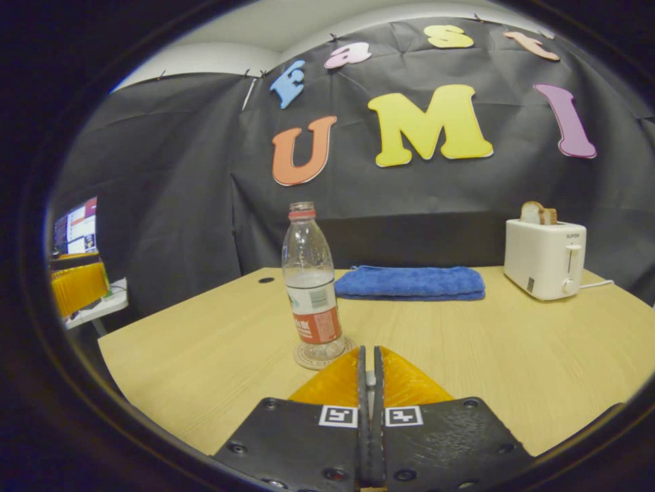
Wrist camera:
(1) The folded blue towel at 411,282: more than 240 millimeters from the lens or not?
Solution: yes
(2) camera to the point at 275,329 distance pls
Solution: 372 millimeters
(3) Compared with the point at 417,222, is the round coaster at 323,357 farther from the camera?
Solution: no
(4) distance camera the point at 514,330
Solution: 216 millimeters
(5) The white toaster at 545,257 from the point at 275,329, distance?
Solution: 527 millimeters
(6) Distance from the point at 417,222 to the round coaster at 323,357?
Solution: 491 millimeters
(7) For the point at 340,144 and the white toaster at 545,257, which is farther from the camera?
Solution: the point at 340,144
